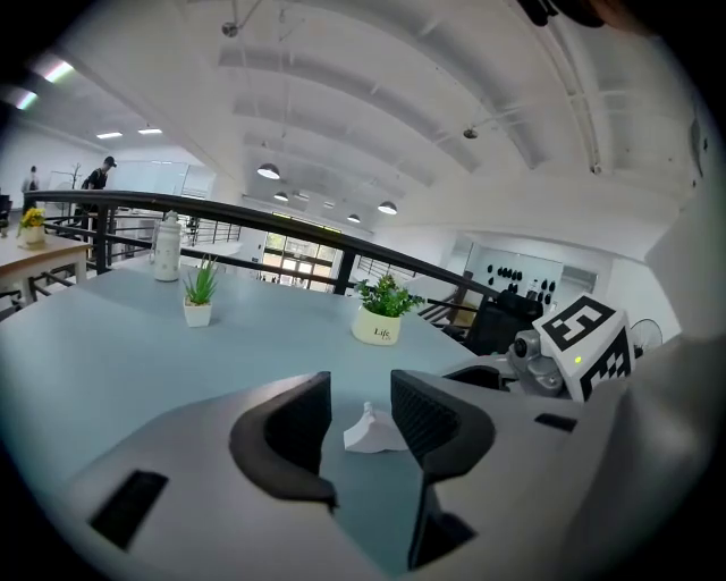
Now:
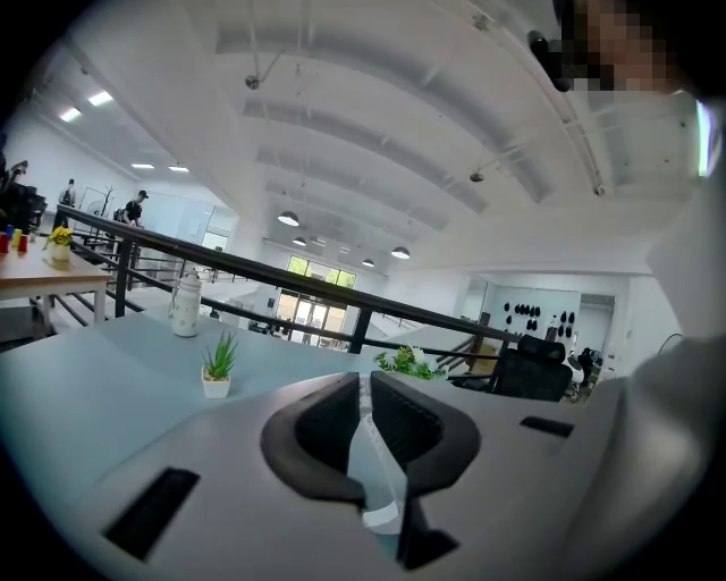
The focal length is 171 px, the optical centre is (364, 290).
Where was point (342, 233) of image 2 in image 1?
[326, 186]
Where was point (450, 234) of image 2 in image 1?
[440, 191]
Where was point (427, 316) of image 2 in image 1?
[411, 262]
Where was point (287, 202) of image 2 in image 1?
[267, 154]
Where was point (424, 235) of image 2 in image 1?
[413, 191]
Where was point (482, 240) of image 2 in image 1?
[472, 199]
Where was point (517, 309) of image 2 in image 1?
[500, 271]
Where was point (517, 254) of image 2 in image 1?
[505, 217]
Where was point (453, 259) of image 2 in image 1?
[440, 217]
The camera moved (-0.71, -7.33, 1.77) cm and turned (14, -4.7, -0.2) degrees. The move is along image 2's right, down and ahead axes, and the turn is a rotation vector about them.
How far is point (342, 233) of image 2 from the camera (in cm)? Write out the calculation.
Same point in image 1: (326, 186)
Lens distortion: too large to triangulate
Estimated depth: about 596.1 cm
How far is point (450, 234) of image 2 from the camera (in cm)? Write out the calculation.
Same point in image 1: (440, 191)
Lens distortion: too large to triangulate
Estimated depth: about 449.1 cm
